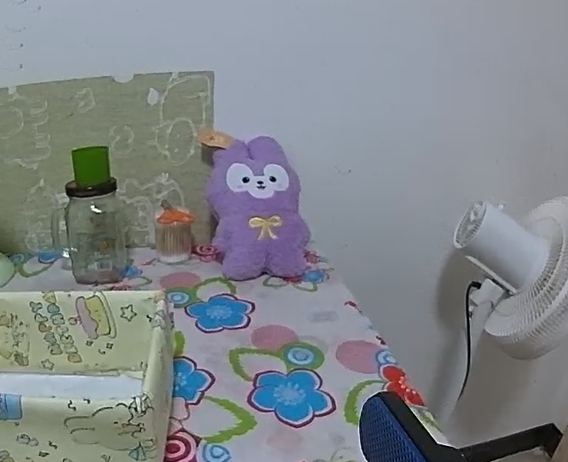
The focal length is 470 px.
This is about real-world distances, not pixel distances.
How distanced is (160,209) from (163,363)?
1.469ft

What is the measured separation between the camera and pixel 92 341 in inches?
15.32

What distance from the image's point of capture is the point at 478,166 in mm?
859

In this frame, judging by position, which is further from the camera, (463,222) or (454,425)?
(454,425)

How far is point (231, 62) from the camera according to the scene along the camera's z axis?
0.701 meters

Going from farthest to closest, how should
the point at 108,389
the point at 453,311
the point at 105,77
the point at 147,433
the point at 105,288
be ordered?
1. the point at 453,311
2. the point at 105,77
3. the point at 105,288
4. the point at 108,389
5. the point at 147,433

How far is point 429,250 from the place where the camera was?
890 millimetres

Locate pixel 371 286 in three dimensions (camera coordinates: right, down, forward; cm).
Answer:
(16.7, 10.2, 88.4)

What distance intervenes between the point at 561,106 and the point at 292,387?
0.848 metres

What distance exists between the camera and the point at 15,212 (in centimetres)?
68.9

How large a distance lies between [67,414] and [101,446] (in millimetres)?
34

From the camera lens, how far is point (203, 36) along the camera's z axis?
677 millimetres

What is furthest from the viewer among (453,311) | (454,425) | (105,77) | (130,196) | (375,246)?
(454,425)

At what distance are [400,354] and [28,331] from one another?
0.770m

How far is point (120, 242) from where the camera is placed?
0.629 metres

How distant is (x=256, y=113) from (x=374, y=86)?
0.209 metres

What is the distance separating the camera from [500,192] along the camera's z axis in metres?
0.890

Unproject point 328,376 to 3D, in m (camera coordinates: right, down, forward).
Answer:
(0.048, 0.142, 0.454)

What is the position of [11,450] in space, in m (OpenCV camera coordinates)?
(-0.177, 0.150, 0.254)

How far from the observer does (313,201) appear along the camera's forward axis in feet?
2.638

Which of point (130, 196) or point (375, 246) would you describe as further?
point (375, 246)

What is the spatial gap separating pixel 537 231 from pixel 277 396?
0.587 metres

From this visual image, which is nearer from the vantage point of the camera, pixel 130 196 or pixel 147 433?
pixel 147 433
